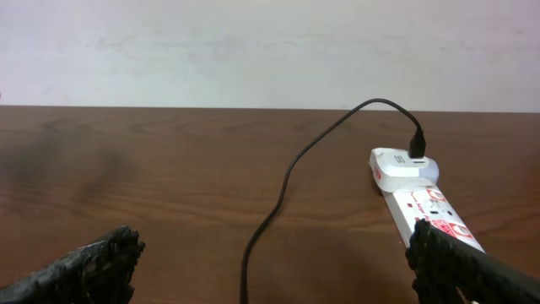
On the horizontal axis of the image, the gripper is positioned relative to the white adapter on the left.
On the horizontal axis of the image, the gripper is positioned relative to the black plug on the left.
